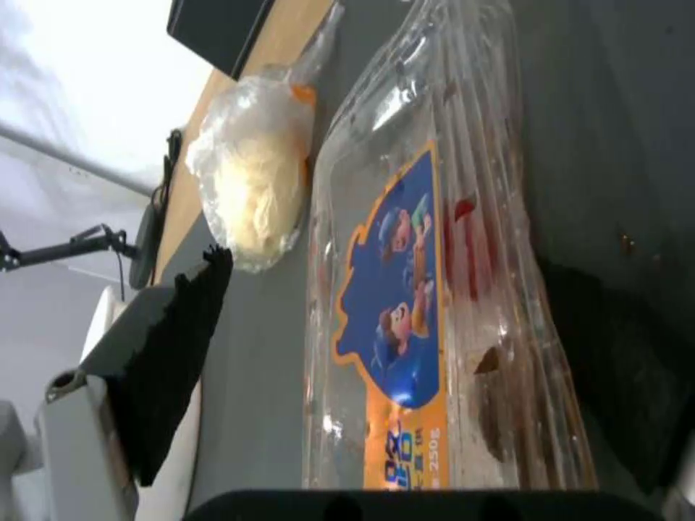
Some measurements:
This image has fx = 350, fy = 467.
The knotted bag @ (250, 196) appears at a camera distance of 9.7 in.
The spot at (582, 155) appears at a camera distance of 4.8 in.
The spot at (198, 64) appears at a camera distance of 26.5 in.
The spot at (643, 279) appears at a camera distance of 4.1 in.
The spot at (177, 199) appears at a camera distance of 26.2 in.
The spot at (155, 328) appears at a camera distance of 3.2 in.
